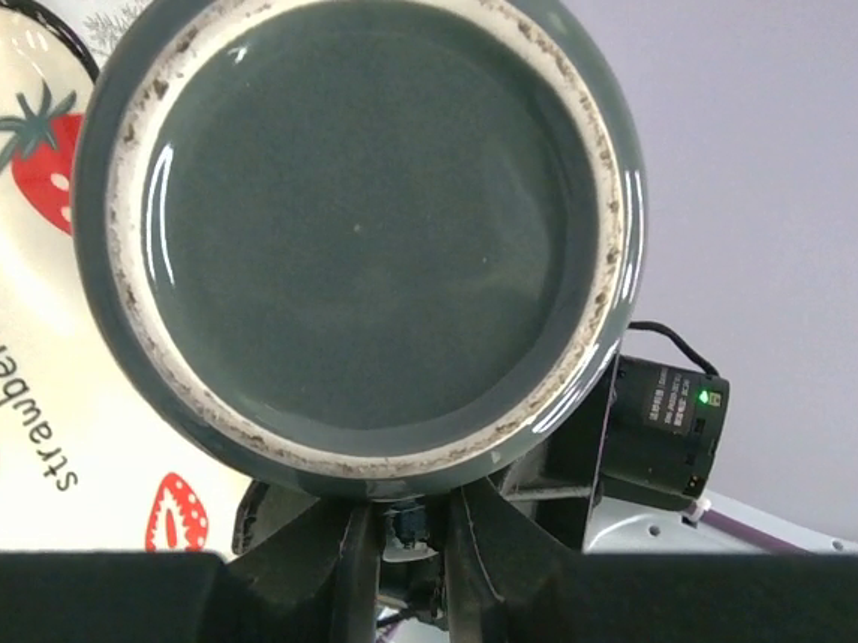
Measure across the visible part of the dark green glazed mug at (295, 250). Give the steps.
Actual size: about 7.8 cm
Opposite edges: (77, 250), (641, 250)
Size in pixels = 641 - 77 = 564 px
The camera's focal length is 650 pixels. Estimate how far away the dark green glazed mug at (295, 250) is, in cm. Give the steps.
Distance = focal length * actual size / size in pixels = 650 * 7.8 / 564 = 9.0 cm
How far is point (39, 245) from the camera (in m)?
0.321
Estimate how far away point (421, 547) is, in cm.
11.1
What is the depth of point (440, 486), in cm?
9.9
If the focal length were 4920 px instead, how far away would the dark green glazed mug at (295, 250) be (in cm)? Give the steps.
Distance = focal length * actual size / size in pixels = 4920 * 7.8 / 564 = 68.0 cm
